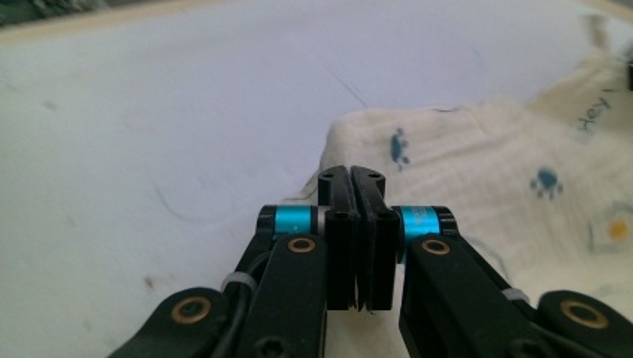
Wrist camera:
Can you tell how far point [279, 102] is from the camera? 22.6 cm.
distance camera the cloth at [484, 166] 18.1 cm.
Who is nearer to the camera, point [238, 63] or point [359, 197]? Point [359, 197].
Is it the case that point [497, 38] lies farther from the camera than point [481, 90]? Yep.
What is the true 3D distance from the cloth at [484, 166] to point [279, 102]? 13.6 cm.
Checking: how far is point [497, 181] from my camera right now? 17.5 cm.
